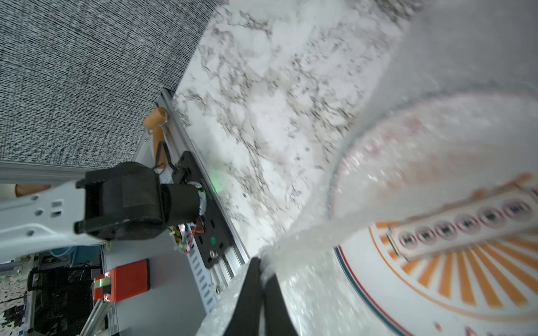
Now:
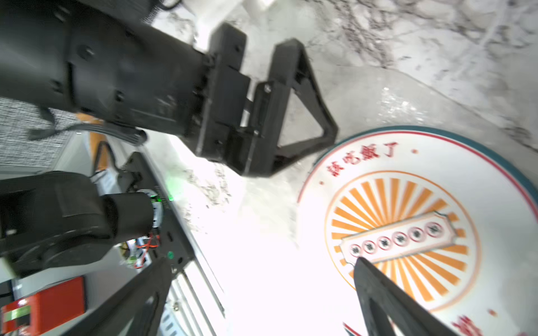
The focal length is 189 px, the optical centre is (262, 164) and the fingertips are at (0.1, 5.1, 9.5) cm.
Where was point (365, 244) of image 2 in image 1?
[421, 233]
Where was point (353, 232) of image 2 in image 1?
[403, 219]
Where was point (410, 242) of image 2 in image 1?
[482, 228]
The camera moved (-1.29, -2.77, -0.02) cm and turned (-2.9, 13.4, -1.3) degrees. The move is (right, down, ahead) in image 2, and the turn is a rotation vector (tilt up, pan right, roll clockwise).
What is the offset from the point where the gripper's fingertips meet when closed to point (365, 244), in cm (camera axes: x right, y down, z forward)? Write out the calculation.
In image 1: (421, 233)
Lens distortion: small
With the camera's turn undone = (421, 233) rotated by (2.9, -13.4, 1.3) degrees = (354, 216)
Parallax in y = 216 − 244 = -28 px
Pixels from centre = 216 − 164 = 52 px
Depth = (focal length × move down − pixels from centre × move ahead) / parallax = (189 × (-2.77) − 52 × (-0.02)) / (-28) = (-523.53 − (-1.04)) / (-28) = -522.49 / (-28) = 18.7 cm
Right of the camera ≈ 10.2 cm
Down from the camera ≈ 7.5 cm
From the fingertips = (right, down, depth) − fingertips = (10.2, 7.5, 18.7) − (0.1, 5.1, 9.5) = (10.1, 2.4, 9.2) cm
Between the fingers? no
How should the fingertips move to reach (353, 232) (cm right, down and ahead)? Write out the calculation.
In image 1: (403, 219)
Lens distortion: small
With the camera's turn undone = (403, 219) rotated by (2.9, -13.4, 1.3) degrees = (341, 205)
Parallax in y = 205 − 232 = -27 px
Pixels from centre = 205 − 164 = 41 px
Depth = (focal length × move down − pixels from centre × move ahead) / parallax = (189 × (-2.77) − 41 × (-0.02)) / (-27) = (-523.53 − (-0.82)) / (-27) = -522.71 / (-27) = 19.4 cm
Right of the camera ≈ 9.3 cm
Down from the camera ≈ 6.5 cm
From the fingertips = (right, down, depth) − fingertips = (9.3, 6.5, 19.4) − (0.1, 5.1, 9.5) = (9.2, 1.4, 9.9) cm
Between the fingers? no
